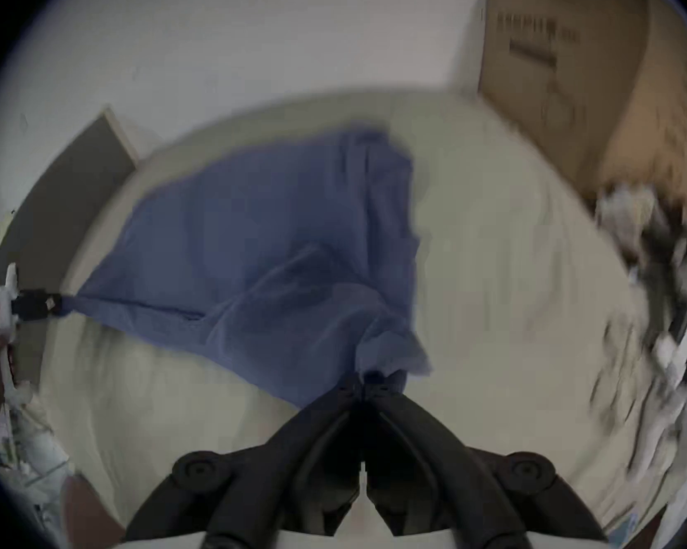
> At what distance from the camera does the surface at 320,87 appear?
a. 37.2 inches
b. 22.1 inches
b
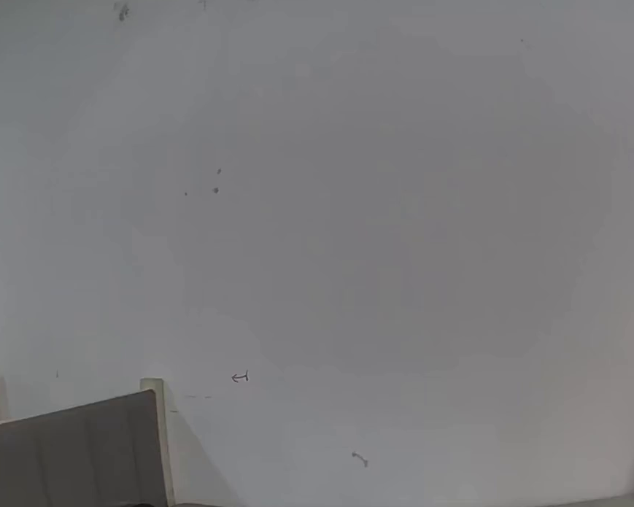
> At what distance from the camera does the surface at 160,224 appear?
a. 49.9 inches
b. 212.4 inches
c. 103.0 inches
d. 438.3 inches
a
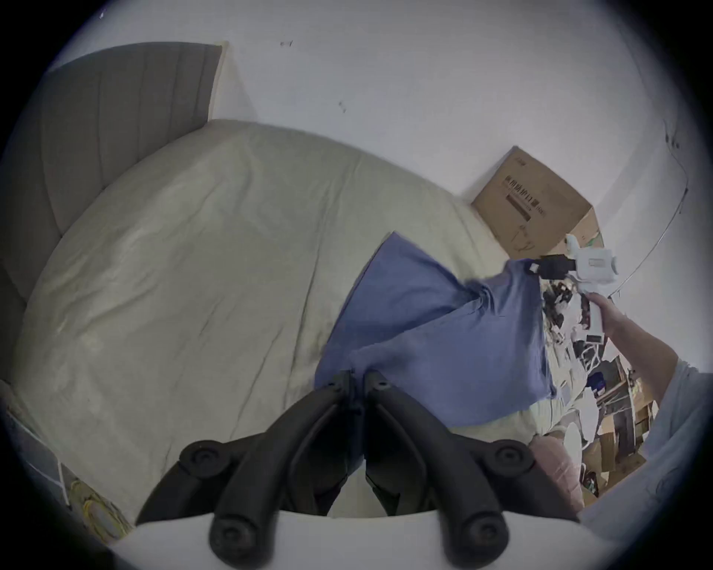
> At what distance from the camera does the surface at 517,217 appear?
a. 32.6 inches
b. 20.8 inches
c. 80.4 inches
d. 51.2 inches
a
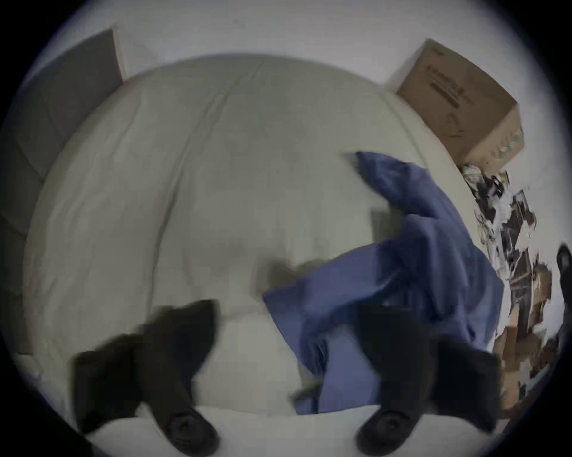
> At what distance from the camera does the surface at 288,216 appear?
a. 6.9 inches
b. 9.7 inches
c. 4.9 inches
a
